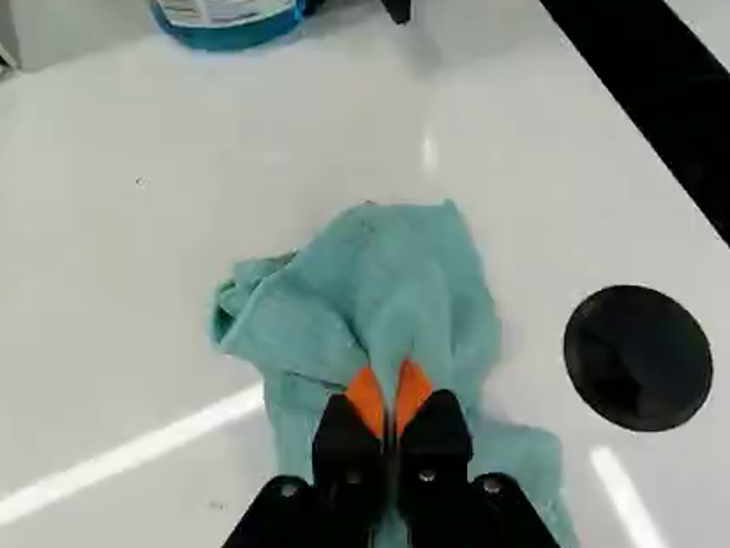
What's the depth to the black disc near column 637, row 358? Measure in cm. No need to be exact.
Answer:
about 25 cm
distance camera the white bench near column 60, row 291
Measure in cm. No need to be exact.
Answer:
about 27 cm
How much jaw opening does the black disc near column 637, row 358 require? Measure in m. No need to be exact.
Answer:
about 0.09 m
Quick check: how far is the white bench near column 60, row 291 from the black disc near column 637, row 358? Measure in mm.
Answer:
about 360 mm
